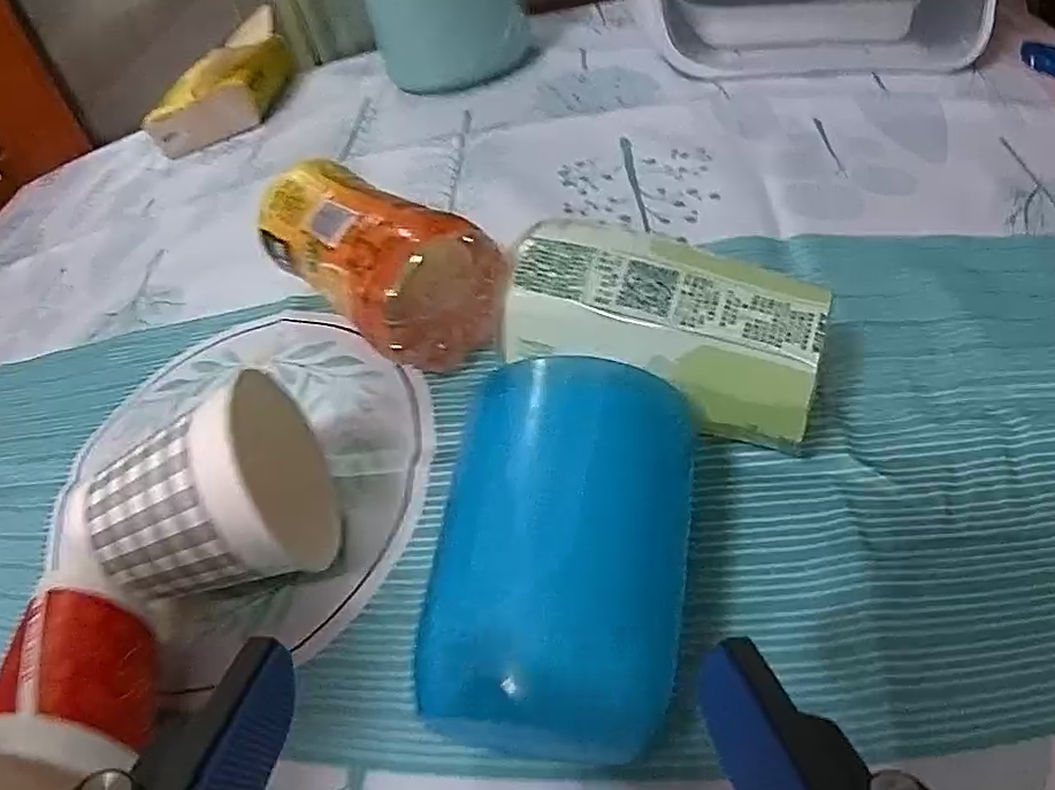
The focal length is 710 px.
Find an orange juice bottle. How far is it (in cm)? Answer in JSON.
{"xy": [410, 273], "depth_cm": 25.0}
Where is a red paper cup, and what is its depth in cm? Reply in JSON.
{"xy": [70, 704], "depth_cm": 17.6}
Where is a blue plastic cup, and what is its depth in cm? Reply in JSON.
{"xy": [550, 626], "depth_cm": 16.0}
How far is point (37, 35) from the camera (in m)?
0.551
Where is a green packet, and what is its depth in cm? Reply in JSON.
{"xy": [735, 336], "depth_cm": 19.7}
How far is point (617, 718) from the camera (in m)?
0.156
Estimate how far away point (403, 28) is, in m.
0.429
